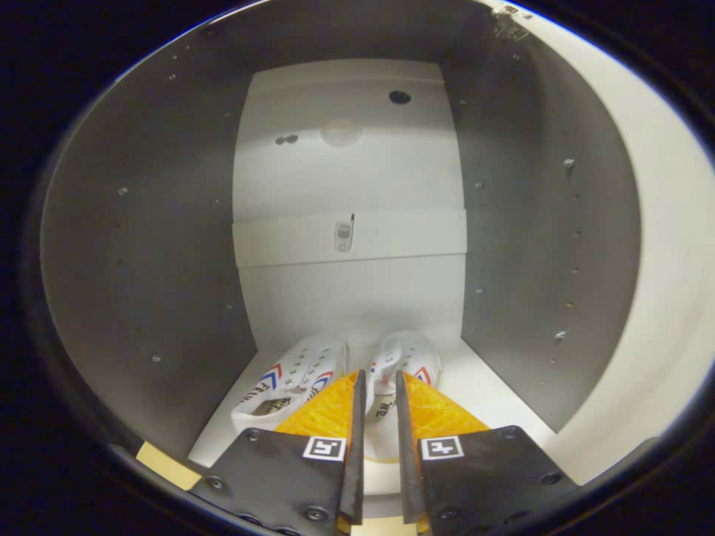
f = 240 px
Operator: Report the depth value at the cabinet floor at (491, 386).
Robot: 216 mm
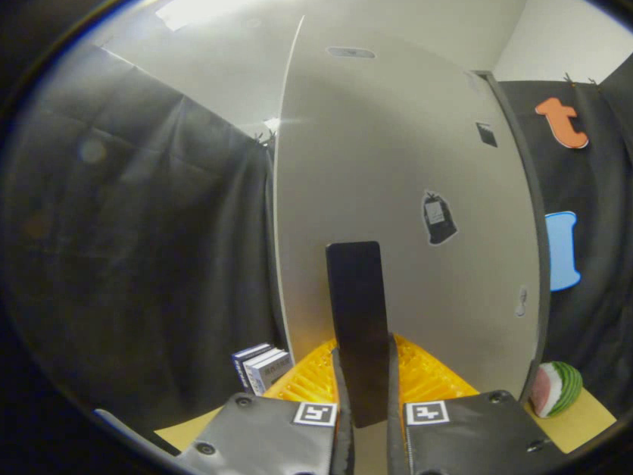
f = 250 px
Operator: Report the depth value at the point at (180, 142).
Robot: 705 mm
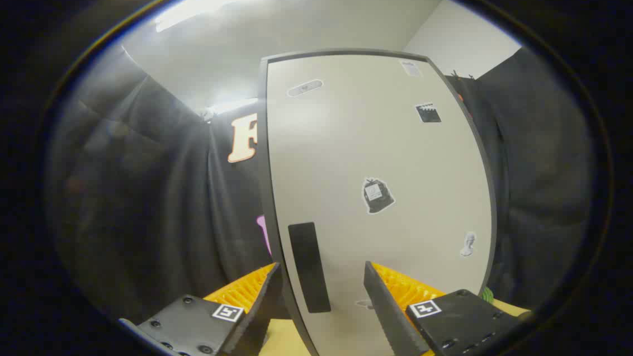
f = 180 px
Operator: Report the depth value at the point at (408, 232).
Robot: 202 mm
